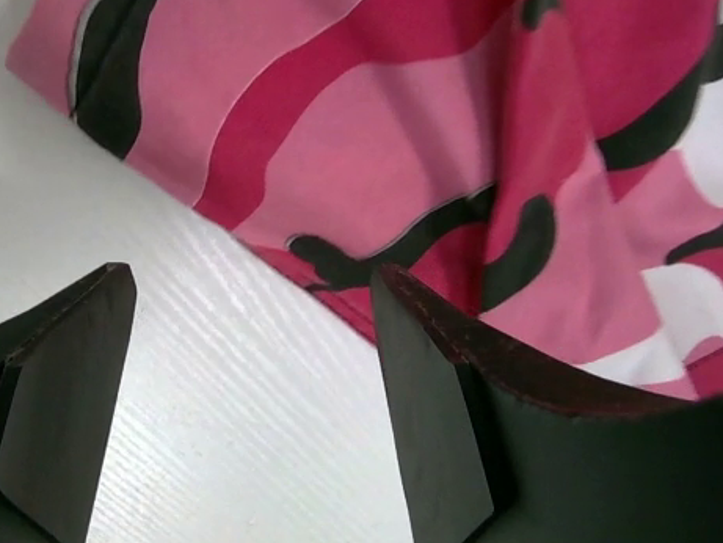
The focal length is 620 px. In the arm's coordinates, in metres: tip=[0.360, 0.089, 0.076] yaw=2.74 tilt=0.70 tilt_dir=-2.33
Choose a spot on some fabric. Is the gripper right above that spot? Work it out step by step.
Fabric: pixel (322, 25)
Where the gripper would land: (203, 215)
Gap right in the image ≈ 0.042 m
Gap up in the image ≈ 0.062 m
Image right, in the arm's axes = (cos(yaw), sin(yaw)) = (cos(2.74), sin(2.74)) = (-0.920, 0.391)
Image up, in the arm's axes = (-sin(yaw), cos(yaw)) = (-0.391, -0.920)
Move = gap right × image right + gap up × image up = 0.042 × (-0.920, 0.391) + 0.062 × (-0.391, -0.920) = (-0.063, -0.041) m
Goal = tip + move = (0.360, 0.089) + (-0.063, -0.041) = (0.297, 0.048) m
Length of the move = √((-0.063)² + (-0.041)²) = 0.075 m
Lined up (within 0.02 m)? 0.075 ≥ 0.02, so no
